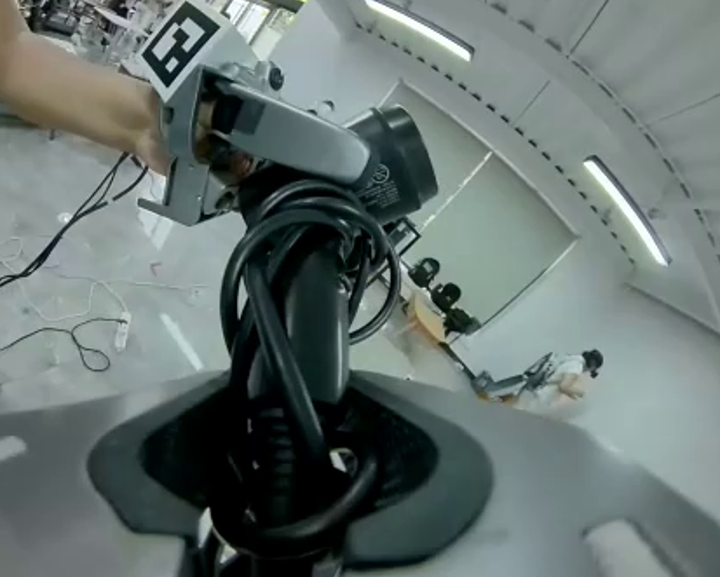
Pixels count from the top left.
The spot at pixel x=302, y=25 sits 3.5 m from the camera.
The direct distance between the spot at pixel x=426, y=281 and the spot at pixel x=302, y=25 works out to 5.3 m.
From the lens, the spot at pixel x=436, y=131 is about 3.8 m away.
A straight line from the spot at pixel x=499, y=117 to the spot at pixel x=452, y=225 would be 1.8 m long.
